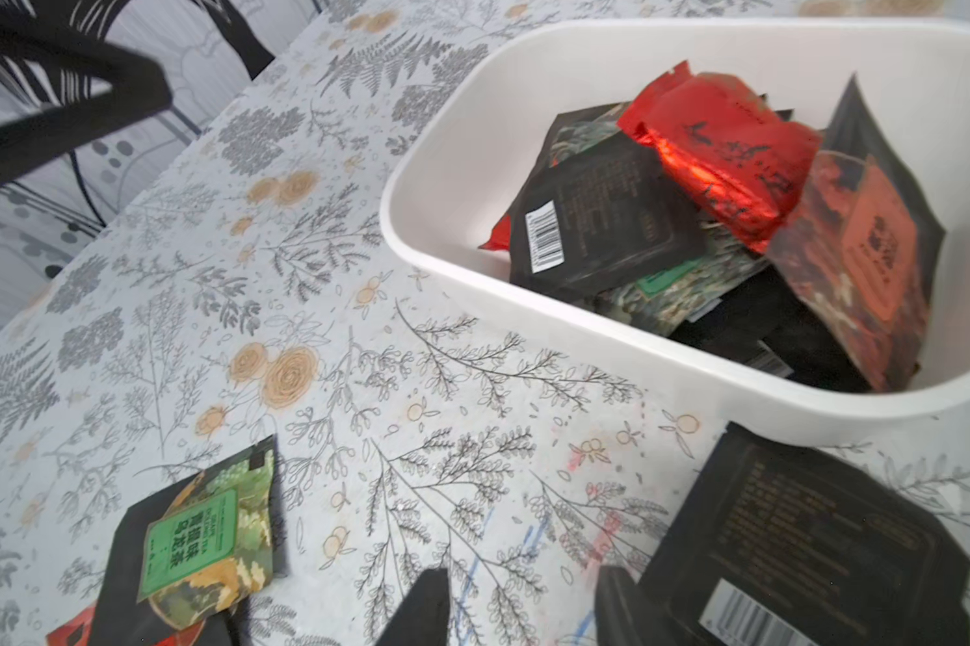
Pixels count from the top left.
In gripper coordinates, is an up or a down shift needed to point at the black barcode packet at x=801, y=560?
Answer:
Down
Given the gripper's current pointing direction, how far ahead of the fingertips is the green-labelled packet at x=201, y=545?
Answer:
8.7cm
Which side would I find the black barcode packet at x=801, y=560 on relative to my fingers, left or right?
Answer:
Right
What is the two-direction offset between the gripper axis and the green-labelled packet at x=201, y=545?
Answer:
15.9cm left and 9.2cm down
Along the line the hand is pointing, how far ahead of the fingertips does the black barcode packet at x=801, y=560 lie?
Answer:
3.9cm
